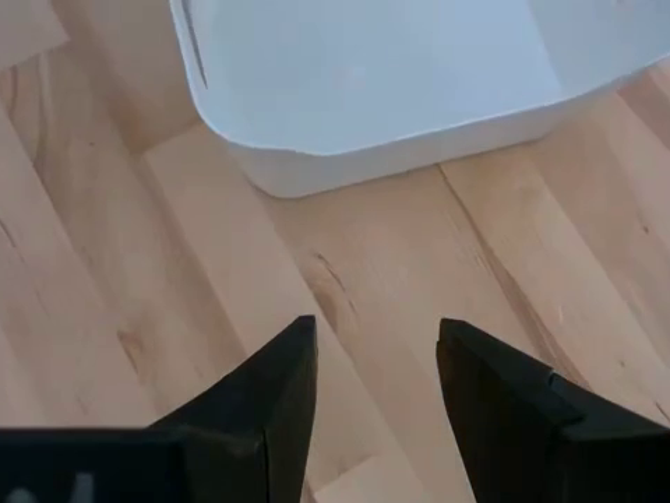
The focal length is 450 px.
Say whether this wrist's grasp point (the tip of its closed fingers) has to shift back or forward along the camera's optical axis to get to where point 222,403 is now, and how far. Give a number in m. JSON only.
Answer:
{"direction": "back", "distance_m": 0.045}

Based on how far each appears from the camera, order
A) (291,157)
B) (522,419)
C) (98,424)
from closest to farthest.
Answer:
1. (522,419)
2. (291,157)
3. (98,424)

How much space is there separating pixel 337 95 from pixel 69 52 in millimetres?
148

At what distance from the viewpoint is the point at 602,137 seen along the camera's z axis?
0.821 feet

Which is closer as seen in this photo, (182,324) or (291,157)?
(291,157)

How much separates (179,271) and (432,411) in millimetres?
142

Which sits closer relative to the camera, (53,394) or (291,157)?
(291,157)

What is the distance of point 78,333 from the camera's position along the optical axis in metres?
0.22

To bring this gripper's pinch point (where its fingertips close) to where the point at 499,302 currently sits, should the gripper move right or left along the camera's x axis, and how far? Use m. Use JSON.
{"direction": "right", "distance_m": 0.072}

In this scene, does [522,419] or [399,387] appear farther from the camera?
[399,387]

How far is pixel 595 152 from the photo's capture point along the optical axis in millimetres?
248

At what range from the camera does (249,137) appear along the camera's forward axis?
0.24 m

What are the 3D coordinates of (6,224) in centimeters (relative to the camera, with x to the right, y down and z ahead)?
(-16.5, -1.4, 22.9)

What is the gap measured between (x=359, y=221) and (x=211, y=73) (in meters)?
0.12

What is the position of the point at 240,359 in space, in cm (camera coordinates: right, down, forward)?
(-4.6, 5.2, 22.1)

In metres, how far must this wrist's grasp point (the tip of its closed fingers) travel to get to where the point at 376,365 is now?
0.12

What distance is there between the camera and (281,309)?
0.23 metres

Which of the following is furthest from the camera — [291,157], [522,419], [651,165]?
[651,165]

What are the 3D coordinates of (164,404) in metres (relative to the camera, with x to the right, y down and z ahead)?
(-0.081, 0.073, 0.216)

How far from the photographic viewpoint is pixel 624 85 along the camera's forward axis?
25.7 cm

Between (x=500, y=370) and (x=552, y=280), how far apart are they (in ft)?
0.59

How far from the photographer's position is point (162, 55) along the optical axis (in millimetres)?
250

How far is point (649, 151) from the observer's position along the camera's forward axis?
25.0cm

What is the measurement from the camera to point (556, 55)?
25.3cm

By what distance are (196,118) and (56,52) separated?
0.283 feet

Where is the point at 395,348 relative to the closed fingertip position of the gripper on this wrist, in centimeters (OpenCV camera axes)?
(1.8, 2.9, 11.6)

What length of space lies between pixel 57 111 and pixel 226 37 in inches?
3.87
